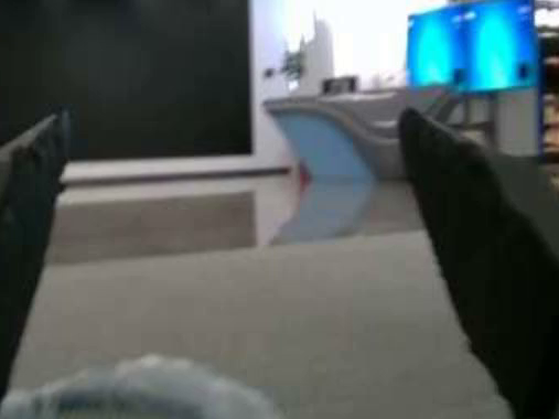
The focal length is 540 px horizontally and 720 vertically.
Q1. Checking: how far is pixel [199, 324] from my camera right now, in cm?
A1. 177.4

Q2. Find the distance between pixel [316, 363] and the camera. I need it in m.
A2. 1.508

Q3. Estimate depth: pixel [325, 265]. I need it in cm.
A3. 262.6

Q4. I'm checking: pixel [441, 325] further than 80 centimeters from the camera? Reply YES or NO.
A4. YES

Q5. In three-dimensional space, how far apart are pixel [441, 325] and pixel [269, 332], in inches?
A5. 20.9

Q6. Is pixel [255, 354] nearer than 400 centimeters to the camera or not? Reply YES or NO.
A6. YES

